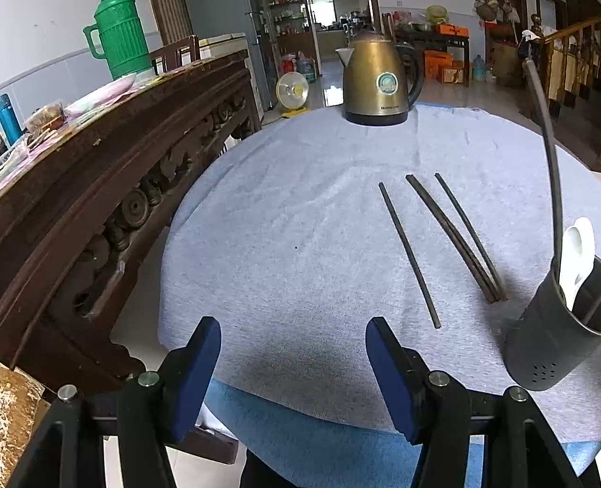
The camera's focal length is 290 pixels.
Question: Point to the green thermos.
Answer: (121, 37)

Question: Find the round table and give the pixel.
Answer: (291, 217)

